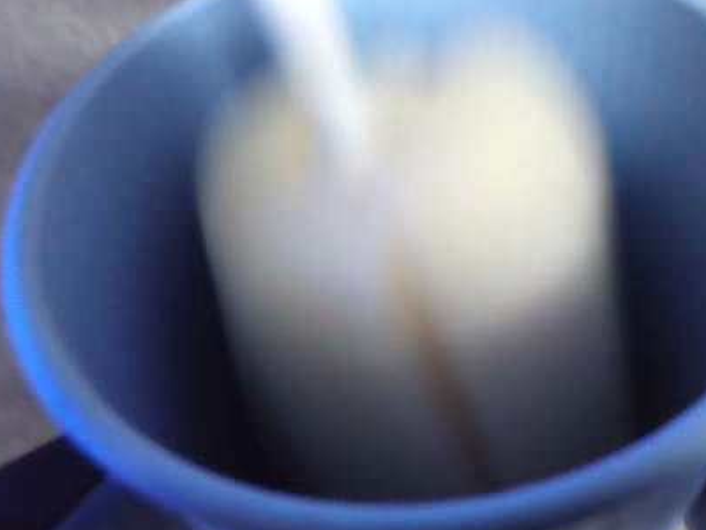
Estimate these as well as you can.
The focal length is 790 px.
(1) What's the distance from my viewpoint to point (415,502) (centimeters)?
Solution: about 9.9 centimeters
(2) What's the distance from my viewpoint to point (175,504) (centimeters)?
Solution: about 6.0 centimeters
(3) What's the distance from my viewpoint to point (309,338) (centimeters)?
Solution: about 10.4 centimeters
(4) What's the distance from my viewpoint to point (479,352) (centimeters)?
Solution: about 10.0 centimeters
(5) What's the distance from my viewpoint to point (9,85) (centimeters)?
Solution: about 17.0 centimeters
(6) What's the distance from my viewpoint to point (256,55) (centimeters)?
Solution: about 10.6 centimeters
